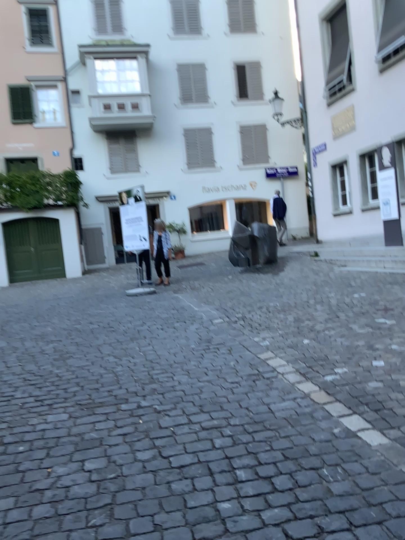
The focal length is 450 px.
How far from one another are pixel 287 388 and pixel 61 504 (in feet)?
5.75

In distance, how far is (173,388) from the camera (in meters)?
3.51

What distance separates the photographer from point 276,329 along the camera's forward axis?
4.89m

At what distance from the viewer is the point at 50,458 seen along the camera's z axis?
8.40 ft

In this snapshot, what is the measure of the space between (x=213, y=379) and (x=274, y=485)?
150cm

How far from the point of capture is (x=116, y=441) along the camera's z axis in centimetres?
270

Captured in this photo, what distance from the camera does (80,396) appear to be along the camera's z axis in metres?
3.48

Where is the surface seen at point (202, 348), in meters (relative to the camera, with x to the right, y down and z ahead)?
(0.01, 0.85, 4.55)

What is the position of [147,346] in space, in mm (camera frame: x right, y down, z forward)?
(-576, 874, 4785)

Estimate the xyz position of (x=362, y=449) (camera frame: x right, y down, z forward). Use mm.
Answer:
(856, 983, 2379)

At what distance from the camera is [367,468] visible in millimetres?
2211

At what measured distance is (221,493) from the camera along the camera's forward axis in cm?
212

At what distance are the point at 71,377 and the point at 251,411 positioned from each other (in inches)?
69.9

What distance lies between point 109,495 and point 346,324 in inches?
126

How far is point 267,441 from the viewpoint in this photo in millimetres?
2553

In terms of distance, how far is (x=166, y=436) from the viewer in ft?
8.87

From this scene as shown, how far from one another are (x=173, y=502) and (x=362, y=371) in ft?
6.37
